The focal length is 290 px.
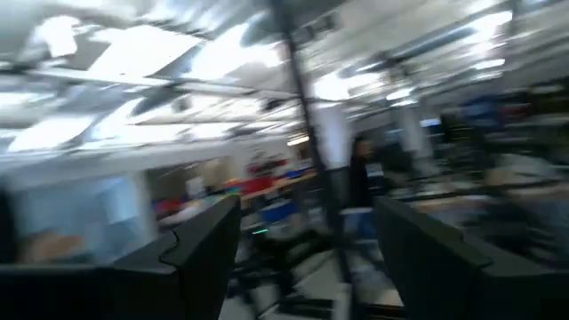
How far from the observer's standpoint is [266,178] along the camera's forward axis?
4.555m

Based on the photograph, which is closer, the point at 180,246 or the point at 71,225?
the point at 180,246

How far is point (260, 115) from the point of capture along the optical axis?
514.8 centimetres

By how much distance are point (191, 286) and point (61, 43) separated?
352.4 centimetres

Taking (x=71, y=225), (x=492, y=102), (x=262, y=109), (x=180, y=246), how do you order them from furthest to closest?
1. (x=262, y=109)
2. (x=71, y=225)
3. (x=492, y=102)
4. (x=180, y=246)

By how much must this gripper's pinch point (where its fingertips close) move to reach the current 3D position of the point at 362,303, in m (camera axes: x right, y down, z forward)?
(0.196, 0.358, 0.640)

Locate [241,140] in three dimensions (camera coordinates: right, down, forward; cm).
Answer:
(-75.2, -33.2, 524.3)

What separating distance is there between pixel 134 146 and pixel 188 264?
190.24 inches

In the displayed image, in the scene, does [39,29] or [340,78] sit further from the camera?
[340,78]

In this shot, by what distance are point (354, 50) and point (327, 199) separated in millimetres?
3807

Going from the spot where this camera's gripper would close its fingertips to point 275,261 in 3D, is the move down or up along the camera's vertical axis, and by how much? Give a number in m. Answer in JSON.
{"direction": "down", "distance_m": 0.286}

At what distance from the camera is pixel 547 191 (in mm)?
1385

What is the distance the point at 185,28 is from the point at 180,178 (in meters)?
2.467

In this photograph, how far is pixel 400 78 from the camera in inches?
180.32

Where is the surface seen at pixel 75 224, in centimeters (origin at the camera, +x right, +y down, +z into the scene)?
(-265.0, 83.3, 365.5)

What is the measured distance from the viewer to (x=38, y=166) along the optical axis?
3.695 metres

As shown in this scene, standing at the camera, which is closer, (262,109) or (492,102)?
(492,102)

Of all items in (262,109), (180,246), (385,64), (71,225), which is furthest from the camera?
(262,109)

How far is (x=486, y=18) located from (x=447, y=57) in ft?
2.115

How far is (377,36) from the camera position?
12.766 feet

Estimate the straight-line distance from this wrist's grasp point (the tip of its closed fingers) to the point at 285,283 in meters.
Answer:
0.862

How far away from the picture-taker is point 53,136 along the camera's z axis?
382.0 cm

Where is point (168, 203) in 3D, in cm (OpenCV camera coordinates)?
(-176.0, 67.5, 443.7)

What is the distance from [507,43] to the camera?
3991 millimetres

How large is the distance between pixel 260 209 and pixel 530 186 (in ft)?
11.235

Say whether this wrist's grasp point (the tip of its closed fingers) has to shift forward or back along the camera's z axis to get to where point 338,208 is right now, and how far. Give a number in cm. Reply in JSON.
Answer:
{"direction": "forward", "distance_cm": 64.0}

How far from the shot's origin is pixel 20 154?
365.4 cm
